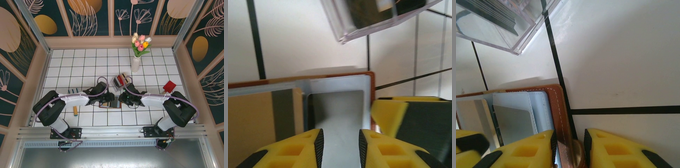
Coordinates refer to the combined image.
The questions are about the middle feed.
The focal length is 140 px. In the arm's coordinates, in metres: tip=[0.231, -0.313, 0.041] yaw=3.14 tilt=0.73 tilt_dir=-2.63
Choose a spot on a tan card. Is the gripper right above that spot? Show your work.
Tan card: pixel (249, 122)
Going straight down, the gripper lands at: (323, 124)
Gap right in the picture ≈ -0.051 m
Gap up in the picture ≈ 0.016 m
Picture right, in the arm's axes = (cos(yaw), sin(yaw)) = (cos(3.14), sin(3.14)) = (-1.000, 0.002)
Picture up, in the arm's axes = (-sin(yaw), cos(yaw)) = (-0.002, -1.000)
Move = gap right * picture right + gap up * picture up = -0.051 * (-1.000, 0.002) + 0.016 * (-0.002, -1.000) = (0.051, -0.016) m
Target = tip + move = (0.231, -0.313) + (0.051, -0.016) = (0.282, -0.329) m
Length of the move = sqrt(0.051^2 + (-0.016)^2) = 0.053 m
Lined up (within 0.02 m)? 0.053 >= 0.02, so no
